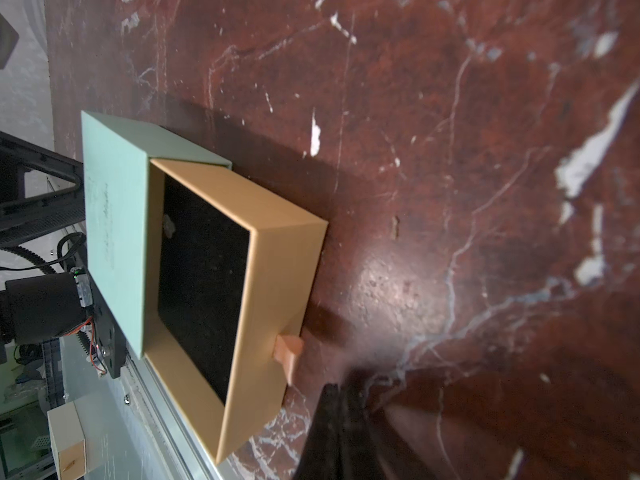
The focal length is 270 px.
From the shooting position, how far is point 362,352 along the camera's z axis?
91 millimetres

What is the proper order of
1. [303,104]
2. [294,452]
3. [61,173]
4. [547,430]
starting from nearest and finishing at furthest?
[547,430], [303,104], [294,452], [61,173]

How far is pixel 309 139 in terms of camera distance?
9.7 centimetres

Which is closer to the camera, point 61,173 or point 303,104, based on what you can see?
point 303,104

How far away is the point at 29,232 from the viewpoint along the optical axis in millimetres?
182

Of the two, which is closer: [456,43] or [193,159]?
[456,43]

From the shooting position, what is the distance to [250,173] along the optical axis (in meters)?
0.122

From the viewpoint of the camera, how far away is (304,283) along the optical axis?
96 mm

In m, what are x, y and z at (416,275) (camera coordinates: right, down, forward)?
(0.028, 0.009, 0.076)

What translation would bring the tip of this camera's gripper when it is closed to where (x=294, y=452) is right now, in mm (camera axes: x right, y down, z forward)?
(-17, 37, 25)

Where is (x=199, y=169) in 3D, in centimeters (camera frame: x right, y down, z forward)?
(-4.7, -2.6, 10.9)

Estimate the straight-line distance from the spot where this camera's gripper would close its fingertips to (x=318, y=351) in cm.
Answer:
1.6

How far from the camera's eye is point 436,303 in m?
0.073

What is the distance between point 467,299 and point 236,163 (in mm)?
108

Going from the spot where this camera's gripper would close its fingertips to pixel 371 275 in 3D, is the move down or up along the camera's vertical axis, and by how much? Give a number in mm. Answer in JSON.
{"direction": "up", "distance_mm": 41}

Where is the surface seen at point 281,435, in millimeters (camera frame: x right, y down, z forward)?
(-17, 84, 126)

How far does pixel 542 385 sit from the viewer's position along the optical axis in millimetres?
58

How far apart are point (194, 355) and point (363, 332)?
3.44 inches

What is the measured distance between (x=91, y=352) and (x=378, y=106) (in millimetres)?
395

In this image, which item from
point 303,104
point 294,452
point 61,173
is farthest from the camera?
point 61,173

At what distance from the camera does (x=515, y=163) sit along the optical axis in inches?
2.28

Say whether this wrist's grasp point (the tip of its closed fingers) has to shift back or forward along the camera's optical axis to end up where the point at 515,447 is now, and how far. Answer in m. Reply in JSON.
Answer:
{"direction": "back", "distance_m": 0.032}

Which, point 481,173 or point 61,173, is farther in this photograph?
point 61,173

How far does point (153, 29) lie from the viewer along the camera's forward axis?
17.1 cm

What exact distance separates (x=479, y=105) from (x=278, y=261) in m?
0.065
